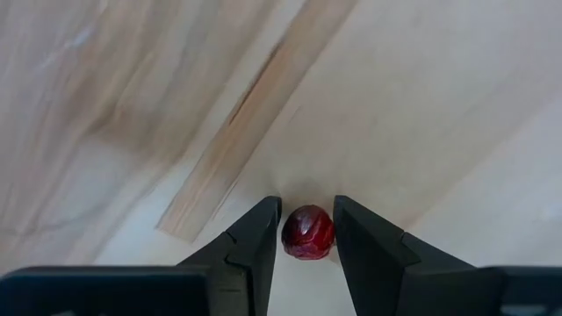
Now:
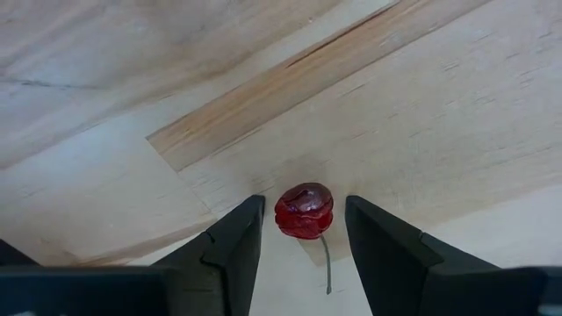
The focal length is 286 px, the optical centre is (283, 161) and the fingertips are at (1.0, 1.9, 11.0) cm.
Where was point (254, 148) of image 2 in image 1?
[242, 197]
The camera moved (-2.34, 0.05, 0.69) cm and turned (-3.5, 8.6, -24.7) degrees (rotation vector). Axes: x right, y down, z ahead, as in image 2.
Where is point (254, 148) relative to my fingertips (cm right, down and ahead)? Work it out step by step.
Match in image 1: (242, 197)
Lens distortion: small
With the camera's turn undone = (242, 197) rotated by (3.5, -8.6, 24.7) degrees = (190, 150)
Shift in x = 190 - 254 = -64 px
Pixels from centre = 190 - 283 = -93 px
Depth = (focal length * move right - pixels from centre * move ahead) / shift = (286 * (-2.34) - (-93) * 0.69) / (-64) = (-669.24 - (-64.17)) / (-64) = -605.07 / (-64) = 9.5 cm
Right of the camera = (x - centre x) * depth / focal length = (254 - 283) * 9.5 / 286 = -1.0 cm
Down from the camera = (y - centre y) * depth / focal length = (148 - 161) * 9.5 / 286 = -0.4 cm
Offset = (right, down, depth) - fingertips = (-1.0, -0.4, 9.5) - (1.0, 1.9, 11.0) = (-2.0, -2.3, -1.5) cm
If I closed now, would that point be between the fingertips? no
